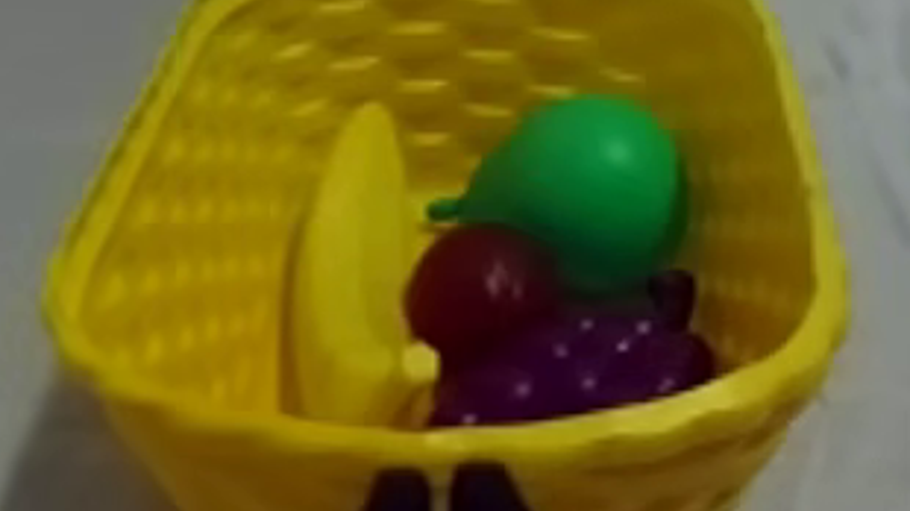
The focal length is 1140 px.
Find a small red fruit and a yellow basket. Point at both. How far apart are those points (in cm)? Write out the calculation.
Small red fruit: pixel (477, 289), depth ≈ 35.0 cm
Yellow basket: pixel (752, 71), depth ≈ 33.3 cm
Gap in the image plane ≈ 10.7 cm
Depth gap = 35.0 - 33.3 = 1.7 cm
Total distance = sqrt(gap in the image plane^2 + depth gap^2) = sqrt(10.7^2 + 1.7^2) = 10.8 cm
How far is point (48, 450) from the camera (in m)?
0.364
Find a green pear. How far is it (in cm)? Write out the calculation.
Position in the image: (591, 183)
Edge pixels: (500, 144), (686, 232)
Size in pixels = sqrt((686 - 500)^2 + (232 - 144)^2) = 206 px
Physical size ≈ 6.8 cm
Distance = focal length * physical size / size in pixels = 1140 * 6.8 / 206 = 37.6 cm
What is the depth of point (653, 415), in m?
0.215
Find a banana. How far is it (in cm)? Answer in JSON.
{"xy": [353, 248], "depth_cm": 38.7}
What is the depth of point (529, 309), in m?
0.349
